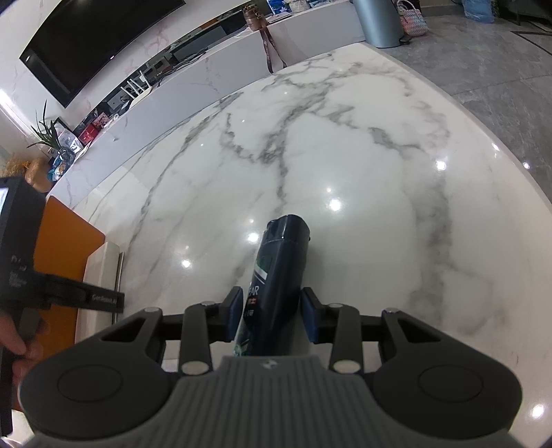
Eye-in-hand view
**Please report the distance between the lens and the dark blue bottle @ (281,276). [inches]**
5 in

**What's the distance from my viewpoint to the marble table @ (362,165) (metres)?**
0.20 m

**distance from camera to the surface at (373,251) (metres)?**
0.16 m

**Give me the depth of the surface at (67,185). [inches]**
66 in

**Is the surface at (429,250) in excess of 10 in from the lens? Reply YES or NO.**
NO

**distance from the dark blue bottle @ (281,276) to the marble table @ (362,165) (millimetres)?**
128 mm

